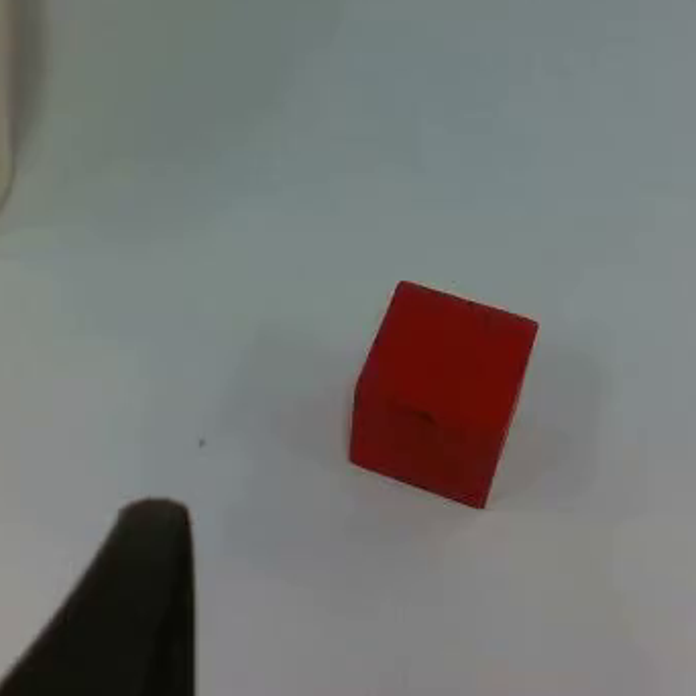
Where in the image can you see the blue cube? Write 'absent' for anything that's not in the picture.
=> absent
